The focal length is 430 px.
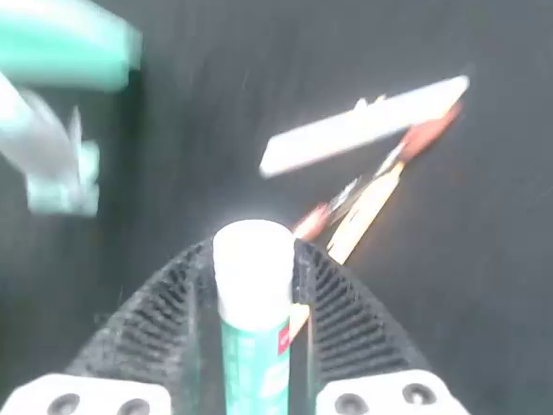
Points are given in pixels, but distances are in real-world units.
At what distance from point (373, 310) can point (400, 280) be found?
186 millimetres

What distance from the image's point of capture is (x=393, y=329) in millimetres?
94

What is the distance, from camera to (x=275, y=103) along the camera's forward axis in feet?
0.907

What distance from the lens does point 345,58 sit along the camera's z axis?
0.292 m

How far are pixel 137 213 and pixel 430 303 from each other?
0.624 feet

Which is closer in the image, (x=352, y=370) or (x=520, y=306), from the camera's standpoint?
(x=352, y=370)

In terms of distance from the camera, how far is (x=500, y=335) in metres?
0.283

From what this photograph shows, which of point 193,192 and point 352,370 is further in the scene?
point 193,192

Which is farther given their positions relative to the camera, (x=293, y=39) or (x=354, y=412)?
(x=293, y=39)

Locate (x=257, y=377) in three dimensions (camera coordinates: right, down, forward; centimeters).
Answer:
(-0.6, 5.3, 13.4)

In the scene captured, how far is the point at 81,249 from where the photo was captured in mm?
238

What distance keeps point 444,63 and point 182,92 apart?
0.617 feet

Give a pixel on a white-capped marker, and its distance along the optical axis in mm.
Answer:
(254, 354), 129 mm

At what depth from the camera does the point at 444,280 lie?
0.924ft

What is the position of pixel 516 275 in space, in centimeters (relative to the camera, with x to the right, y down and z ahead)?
(16.3, 4.6, 29.3)

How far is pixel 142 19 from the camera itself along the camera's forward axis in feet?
0.871

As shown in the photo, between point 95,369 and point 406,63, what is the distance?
28.5cm

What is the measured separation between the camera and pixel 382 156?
0.943 ft
